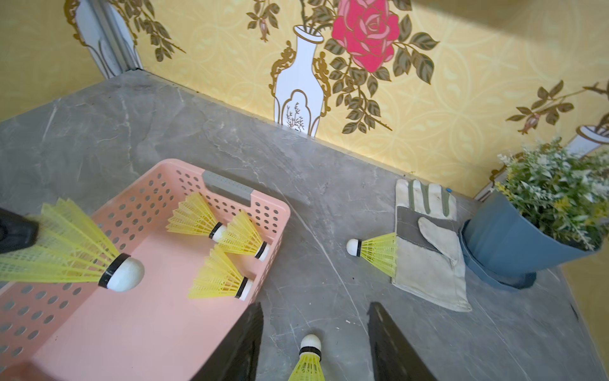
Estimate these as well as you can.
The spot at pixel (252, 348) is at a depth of 8.2 cm.
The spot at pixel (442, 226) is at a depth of 44.2 cm.
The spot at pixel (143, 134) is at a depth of 47.2 cm.
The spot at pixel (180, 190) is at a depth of 35.7 cm.
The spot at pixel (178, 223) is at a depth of 31.5 cm.
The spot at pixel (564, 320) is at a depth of 36.5 cm.
